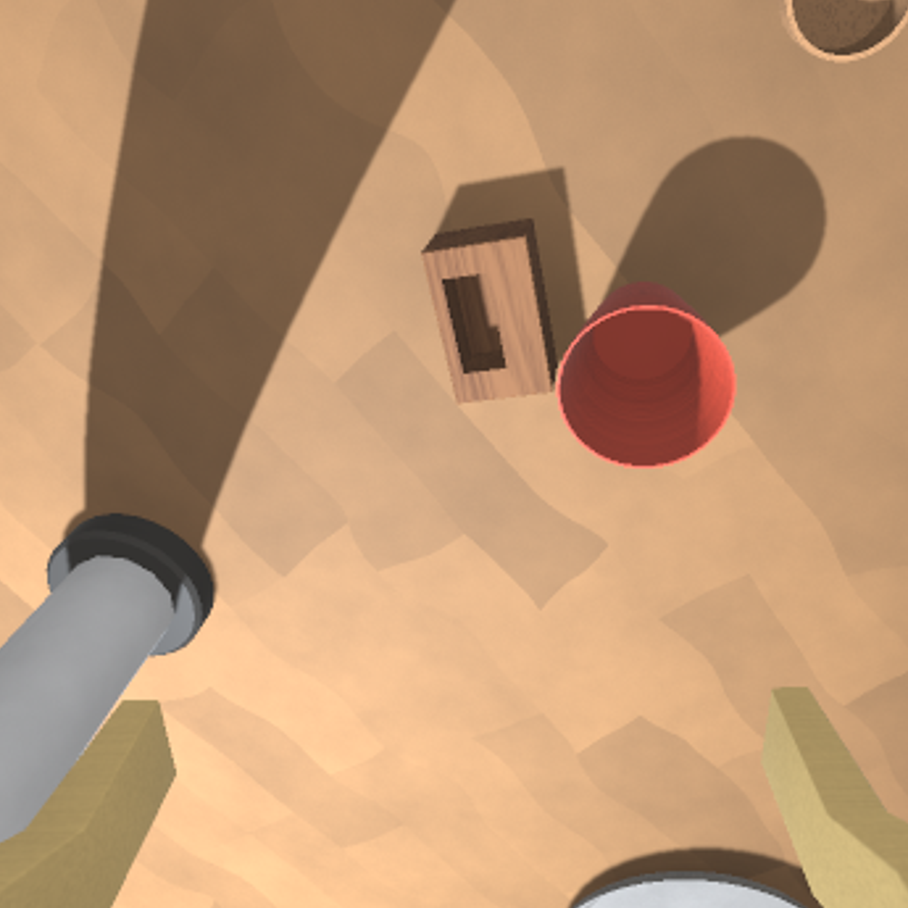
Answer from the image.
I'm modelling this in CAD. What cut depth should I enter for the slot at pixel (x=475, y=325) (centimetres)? 2.3
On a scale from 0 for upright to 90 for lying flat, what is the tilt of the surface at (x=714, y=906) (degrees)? 90
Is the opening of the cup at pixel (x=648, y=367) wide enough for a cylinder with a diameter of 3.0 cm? yep
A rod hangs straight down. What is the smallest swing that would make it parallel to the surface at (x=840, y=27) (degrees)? 89
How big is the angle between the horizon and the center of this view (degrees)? 59
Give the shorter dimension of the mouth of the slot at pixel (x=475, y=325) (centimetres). 1.9
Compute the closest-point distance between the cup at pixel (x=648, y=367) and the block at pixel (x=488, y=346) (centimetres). 1.3
